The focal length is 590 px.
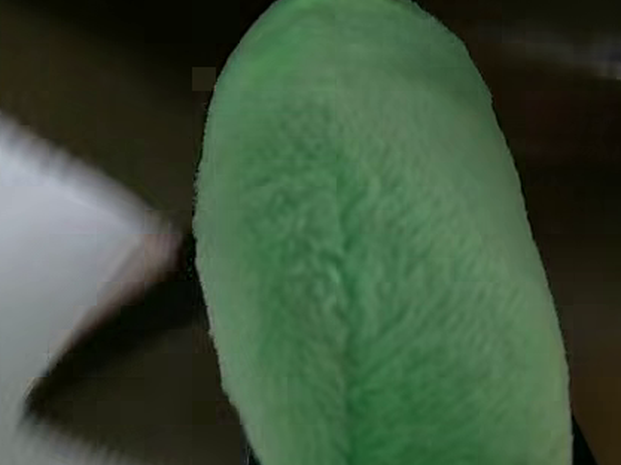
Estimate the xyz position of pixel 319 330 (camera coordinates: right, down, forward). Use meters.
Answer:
(0.001, 0.007, 0.044)

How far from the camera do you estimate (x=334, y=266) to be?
1.74 inches

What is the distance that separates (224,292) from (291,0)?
46mm

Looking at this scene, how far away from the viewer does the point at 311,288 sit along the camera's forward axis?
44 mm

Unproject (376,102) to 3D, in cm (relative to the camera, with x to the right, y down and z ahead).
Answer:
(0.8, -1.6, 7.1)

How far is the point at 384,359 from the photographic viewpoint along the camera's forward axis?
1.70 inches

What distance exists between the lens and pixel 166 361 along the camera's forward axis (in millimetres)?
142

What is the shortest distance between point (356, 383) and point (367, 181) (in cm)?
1.5

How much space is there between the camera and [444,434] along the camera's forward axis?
4.2 centimetres

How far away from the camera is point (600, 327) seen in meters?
0.10

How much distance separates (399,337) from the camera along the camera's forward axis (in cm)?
4.3

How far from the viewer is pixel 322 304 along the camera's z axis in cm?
4.4

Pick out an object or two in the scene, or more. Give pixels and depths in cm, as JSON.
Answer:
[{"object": "green plush toy", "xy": [373, 288], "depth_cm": 4.4}]
